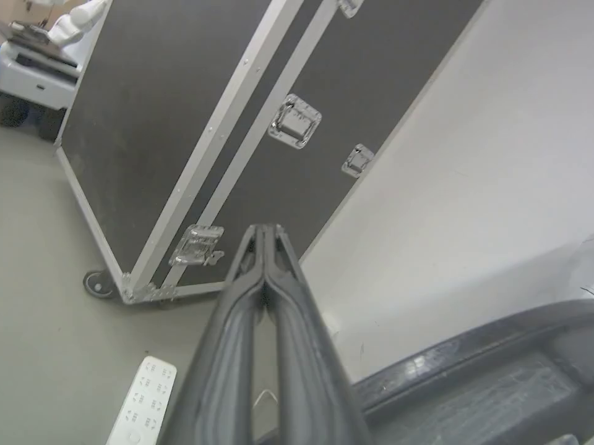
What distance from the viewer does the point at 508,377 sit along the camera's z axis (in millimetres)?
148

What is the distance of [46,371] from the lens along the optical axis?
0.652 meters

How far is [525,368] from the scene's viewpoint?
150mm

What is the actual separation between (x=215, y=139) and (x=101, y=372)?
66.0cm

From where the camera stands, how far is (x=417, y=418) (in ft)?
0.444

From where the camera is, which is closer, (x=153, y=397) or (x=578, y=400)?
(x=578, y=400)

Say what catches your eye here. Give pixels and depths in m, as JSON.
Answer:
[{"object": "white power strip", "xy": [140, 402], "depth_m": 0.700}, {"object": "black wheeled flight case", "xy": [197, 123], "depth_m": 0.686}]

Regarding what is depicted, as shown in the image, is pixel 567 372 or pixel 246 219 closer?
pixel 567 372

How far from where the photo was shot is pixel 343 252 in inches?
49.70

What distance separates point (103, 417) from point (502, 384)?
81.9 centimetres

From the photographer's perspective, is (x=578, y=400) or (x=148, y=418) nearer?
(x=578, y=400)

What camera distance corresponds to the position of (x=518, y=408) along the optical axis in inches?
5.55

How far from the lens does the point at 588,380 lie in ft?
0.481

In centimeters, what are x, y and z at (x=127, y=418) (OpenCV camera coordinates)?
(-38.9, 45.5, 65.8)

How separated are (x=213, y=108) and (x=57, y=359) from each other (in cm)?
72.9

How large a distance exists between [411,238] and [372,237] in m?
0.142

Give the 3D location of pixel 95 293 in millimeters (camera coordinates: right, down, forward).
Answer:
(-651, 232, 922)

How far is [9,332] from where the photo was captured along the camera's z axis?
0.676 m
